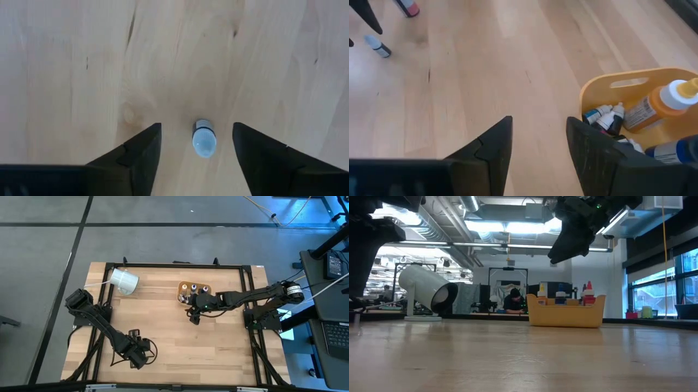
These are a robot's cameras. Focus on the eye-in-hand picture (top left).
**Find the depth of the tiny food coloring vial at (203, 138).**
12.8 cm

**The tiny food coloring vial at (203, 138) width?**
1.7 cm

